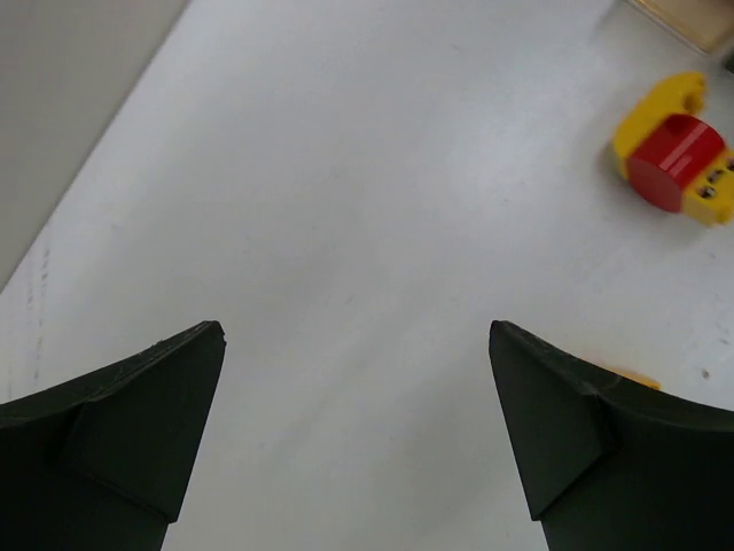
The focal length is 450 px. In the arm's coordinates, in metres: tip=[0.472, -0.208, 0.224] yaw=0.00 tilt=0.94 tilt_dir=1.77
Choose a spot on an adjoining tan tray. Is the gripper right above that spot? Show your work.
Adjoining tan tray: pixel (704, 22)
Where the gripper would land: (432, 308)
Gap right in the picture ≈ 0.178 m
Gap up in the picture ≈ 0.184 m
Picture right, in the arm's axes = (cos(yaw), sin(yaw)) = (cos(0.00), sin(0.00)) = (1.000, 0.000)
Picture up, in the arm's axes = (-sin(yaw), cos(yaw)) = (0.000, 1.000)
Move = gap right * picture right + gap up * picture up = 0.178 * (1.000, 0.000) + 0.184 * (0.000, 1.000) = (0.178, 0.184) m
Goal = tip + move = (0.472, -0.208) + (0.178, 0.184) = (0.650, -0.024) m
Length of the move = sqrt(0.178^2 + 0.184^2) = 0.256 m
Lined up (within 0.02 m)? 0.256 >= 0.02, so no
